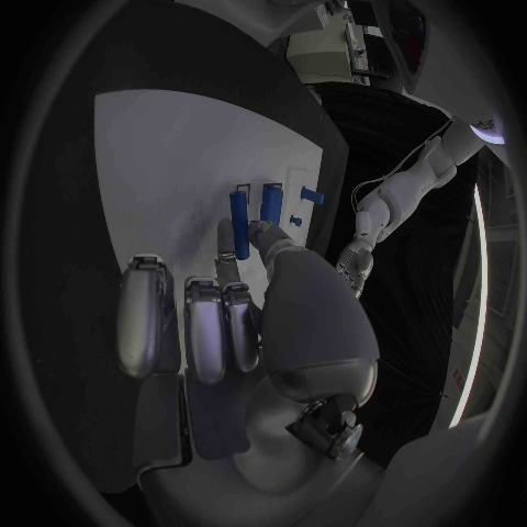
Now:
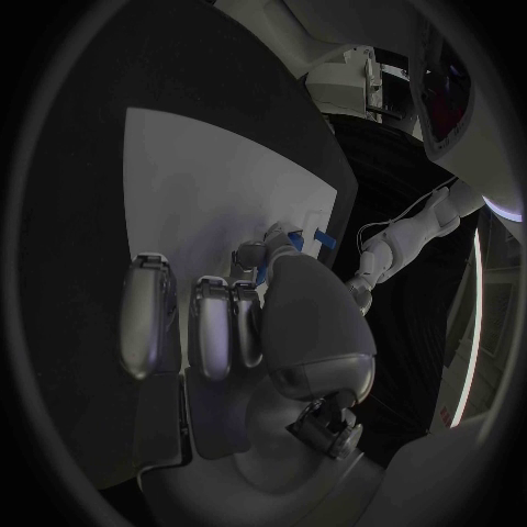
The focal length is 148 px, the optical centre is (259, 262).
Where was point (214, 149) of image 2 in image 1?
[176, 112]
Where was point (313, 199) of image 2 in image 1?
[294, 155]
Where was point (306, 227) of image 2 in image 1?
[289, 183]
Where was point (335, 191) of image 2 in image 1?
[320, 149]
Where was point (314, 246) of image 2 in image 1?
[303, 205]
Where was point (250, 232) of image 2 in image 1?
[225, 188]
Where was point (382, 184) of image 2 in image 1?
[375, 147]
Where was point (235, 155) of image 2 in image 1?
[198, 114]
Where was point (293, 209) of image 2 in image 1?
[272, 164]
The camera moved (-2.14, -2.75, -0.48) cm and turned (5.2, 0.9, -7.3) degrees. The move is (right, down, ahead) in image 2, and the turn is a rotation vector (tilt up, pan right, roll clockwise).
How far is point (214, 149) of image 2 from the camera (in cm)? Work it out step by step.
Same point in image 1: (176, 112)
Lens distortion: too large to triangulate
Depth: about 9.4 cm
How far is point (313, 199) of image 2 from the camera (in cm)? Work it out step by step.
Same point in image 1: (294, 155)
Lens distortion: too large to triangulate
Depth: about 24.0 cm
